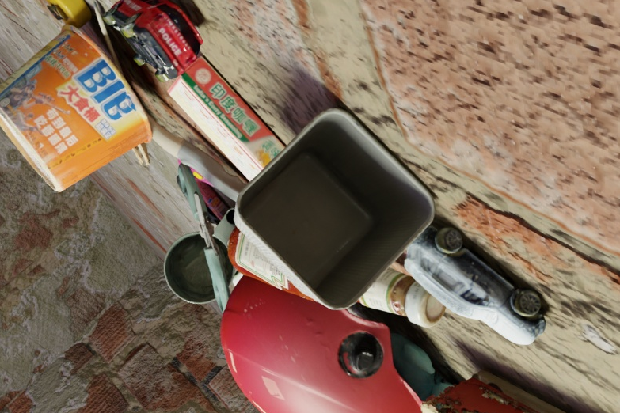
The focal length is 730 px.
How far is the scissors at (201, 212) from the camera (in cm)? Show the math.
Edge pixels: (181, 163), (225, 306)
Actual size across the line of sight ≈ 16.4 cm
Size in the image = √((225 − 181)² + (306 − 163)²) = 150 px
Depth = focal length × actual size / size in the image = 730 × 16.4 / 150 = 79.8 cm
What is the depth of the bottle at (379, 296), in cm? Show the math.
Edge pixels: (228, 253), (445, 309)
Actual size across the line of sight ≈ 18.3 cm
Size in the image = √((445 − 228)² + (309 − 253)²) = 224 px
Depth = focal length × actual size / size in the image = 730 × 18.3 / 224 = 59.6 cm
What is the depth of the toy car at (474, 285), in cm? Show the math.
Edge pixels: (414, 240), (536, 338)
Actual size across the line of sight ≈ 9.3 cm
Size in the image = √((536 − 414)² + (338 − 240)²) = 156 px
Depth = focal length × actual size / size in the image = 730 × 9.3 / 156 = 43.5 cm
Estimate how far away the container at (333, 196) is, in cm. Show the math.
Edge pixels: (276, 267), (390, 152)
Actual size across the line of sight ≈ 10.4 cm
Size in the image = √((390 − 276)² + (267 − 152)²) = 162 px
Depth = focal length × actual size / size in the image = 730 × 10.4 / 162 = 46.9 cm
